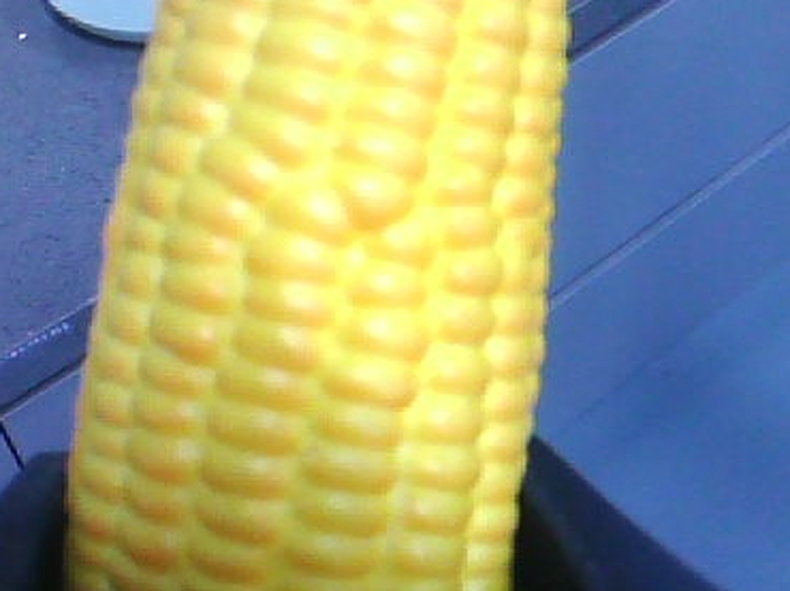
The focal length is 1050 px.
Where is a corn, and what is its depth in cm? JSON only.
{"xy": [317, 355], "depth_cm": 9.2}
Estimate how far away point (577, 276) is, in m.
1.025
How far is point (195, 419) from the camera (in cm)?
9.4
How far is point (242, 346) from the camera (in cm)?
9.3
